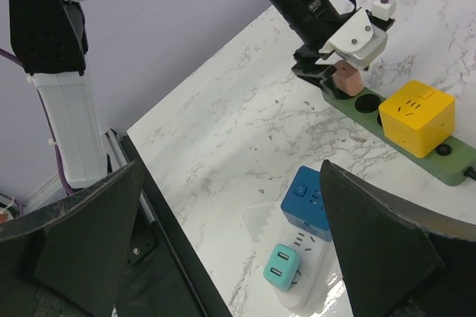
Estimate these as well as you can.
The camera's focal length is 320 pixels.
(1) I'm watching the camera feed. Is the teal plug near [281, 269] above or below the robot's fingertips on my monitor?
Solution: below
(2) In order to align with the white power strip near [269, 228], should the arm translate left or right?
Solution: right
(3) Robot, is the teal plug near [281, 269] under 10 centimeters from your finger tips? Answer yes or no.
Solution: no
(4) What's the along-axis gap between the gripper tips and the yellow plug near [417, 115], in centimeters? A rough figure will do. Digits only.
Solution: 16
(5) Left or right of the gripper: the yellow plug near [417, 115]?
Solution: right
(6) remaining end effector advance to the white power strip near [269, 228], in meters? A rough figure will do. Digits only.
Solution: 0.08
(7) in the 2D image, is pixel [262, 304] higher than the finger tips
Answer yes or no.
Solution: no
